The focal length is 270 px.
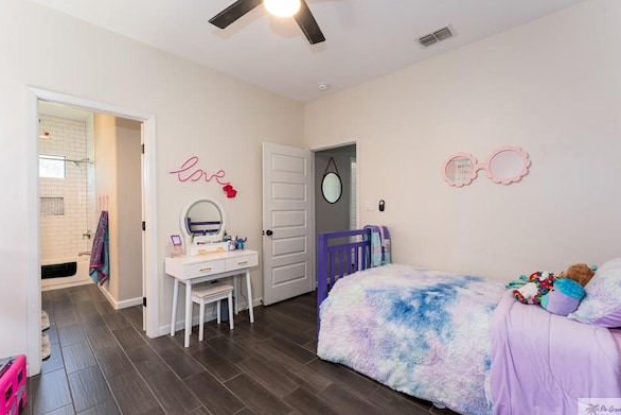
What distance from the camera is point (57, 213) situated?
4.48m

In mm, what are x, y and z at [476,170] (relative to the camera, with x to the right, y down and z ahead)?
(1541, -343, 2503)

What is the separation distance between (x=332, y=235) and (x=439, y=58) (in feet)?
6.82

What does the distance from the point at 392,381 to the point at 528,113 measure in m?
2.37

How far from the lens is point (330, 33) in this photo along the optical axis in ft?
7.95

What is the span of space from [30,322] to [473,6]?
4.06 meters

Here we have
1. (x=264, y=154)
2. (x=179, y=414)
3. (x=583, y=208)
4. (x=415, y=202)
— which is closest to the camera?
(x=179, y=414)

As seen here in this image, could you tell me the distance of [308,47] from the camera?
263cm

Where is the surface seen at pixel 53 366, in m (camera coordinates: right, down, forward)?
(-1.99, 1.23, 2.18)

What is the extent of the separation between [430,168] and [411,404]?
2.08 m

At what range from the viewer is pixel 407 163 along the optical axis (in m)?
2.99

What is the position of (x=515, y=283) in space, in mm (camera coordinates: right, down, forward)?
(1505, 559, 1967)

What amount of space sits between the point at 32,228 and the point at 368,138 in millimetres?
3188

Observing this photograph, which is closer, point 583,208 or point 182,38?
point 583,208

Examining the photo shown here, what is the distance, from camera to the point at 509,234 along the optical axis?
2339 millimetres

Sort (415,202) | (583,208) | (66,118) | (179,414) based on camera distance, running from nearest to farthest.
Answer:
(179,414) → (583,208) → (415,202) → (66,118)

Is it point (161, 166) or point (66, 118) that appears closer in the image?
point (161, 166)

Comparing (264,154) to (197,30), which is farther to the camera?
(264,154)

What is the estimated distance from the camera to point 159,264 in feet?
8.92

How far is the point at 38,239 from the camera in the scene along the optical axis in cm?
212

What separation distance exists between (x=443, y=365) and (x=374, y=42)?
2.67 m

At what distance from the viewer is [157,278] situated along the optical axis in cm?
270

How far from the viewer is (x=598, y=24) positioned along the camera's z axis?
1939mm
